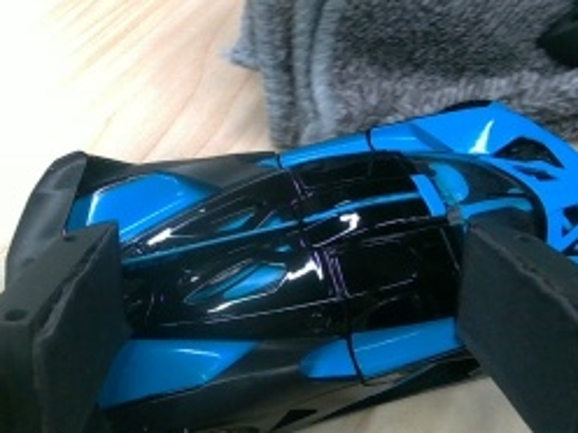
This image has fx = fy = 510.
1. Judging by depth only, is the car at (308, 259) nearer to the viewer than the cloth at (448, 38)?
yes
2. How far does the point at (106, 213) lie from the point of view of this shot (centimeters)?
9.8 centimeters
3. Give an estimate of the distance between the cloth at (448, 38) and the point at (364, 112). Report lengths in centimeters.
3.3 centimeters
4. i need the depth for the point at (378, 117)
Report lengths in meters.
0.156 meters
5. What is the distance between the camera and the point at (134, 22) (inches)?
8.1 inches
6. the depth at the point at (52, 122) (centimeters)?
17.0 centimeters
